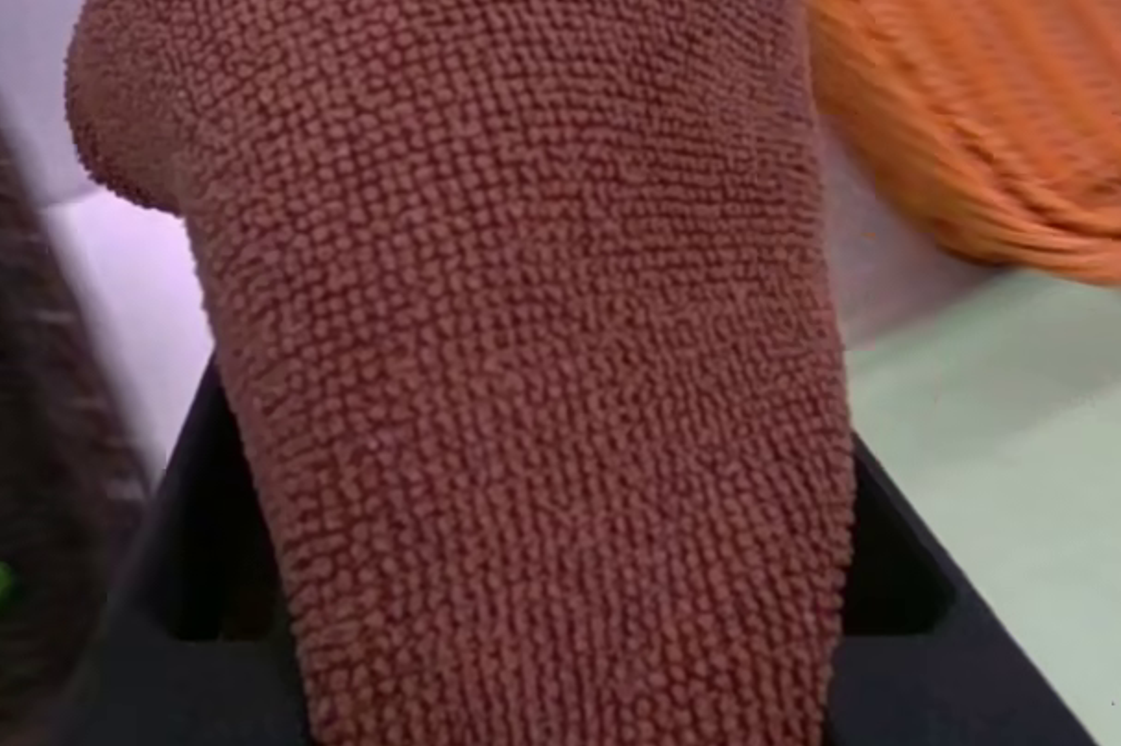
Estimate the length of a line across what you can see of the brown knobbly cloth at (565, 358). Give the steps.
Actual span ≈ 4.2 cm
Edges: (252, 473), (826, 264)
Span in the image = √((826 - 252)² + (473 - 264)²) = 611 px
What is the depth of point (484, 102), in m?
0.073
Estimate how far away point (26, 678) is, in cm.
32.8
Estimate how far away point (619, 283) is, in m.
0.075
